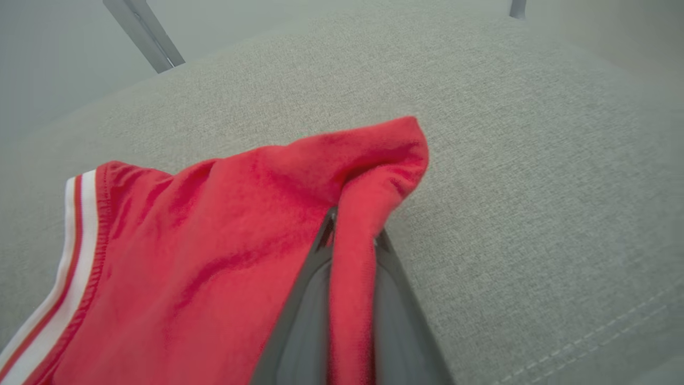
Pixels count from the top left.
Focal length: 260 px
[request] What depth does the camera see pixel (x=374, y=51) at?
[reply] Roughly 24.8 centimetres from the viewpoint.
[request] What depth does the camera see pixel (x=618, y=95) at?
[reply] Roughly 16.2 centimetres from the viewpoint.
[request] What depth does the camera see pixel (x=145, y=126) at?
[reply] Roughly 24.4 centimetres from the viewpoint.
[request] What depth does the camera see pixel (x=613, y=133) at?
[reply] Roughly 14.7 centimetres from the viewpoint.
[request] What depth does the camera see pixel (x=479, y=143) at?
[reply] Roughly 16.2 centimetres from the viewpoint.
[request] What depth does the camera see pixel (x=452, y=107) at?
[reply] Roughly 18.3 centimetres from the viewpoint.
